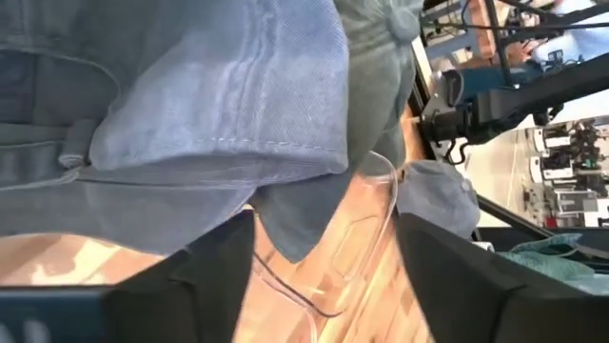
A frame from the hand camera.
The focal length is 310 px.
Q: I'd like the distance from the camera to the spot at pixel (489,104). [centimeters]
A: 56.3 centimeters
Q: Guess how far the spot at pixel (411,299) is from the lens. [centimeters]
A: 55.6 centimeters
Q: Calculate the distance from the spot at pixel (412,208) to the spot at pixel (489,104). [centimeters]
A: 25.2 centimeters
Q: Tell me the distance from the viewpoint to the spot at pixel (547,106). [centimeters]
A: 50.0 centimeters
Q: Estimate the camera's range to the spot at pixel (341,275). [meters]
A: 0.416 meters
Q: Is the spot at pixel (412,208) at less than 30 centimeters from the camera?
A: nope
